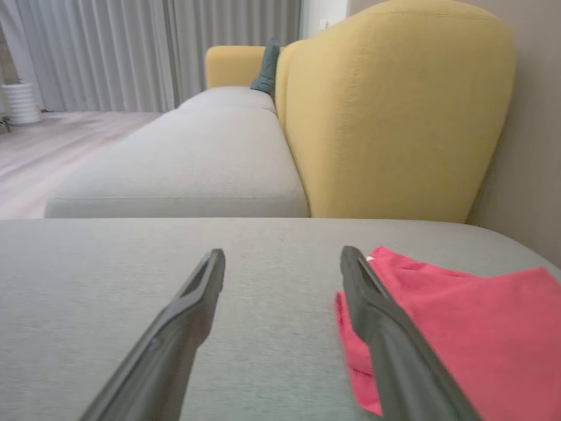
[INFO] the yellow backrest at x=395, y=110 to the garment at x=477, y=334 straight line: 377 millimetres.
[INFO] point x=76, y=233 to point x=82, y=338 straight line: 205 millimetres.
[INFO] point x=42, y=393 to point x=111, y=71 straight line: 4069 millimetres.
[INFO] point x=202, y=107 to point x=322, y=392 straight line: 1454 millimetres.
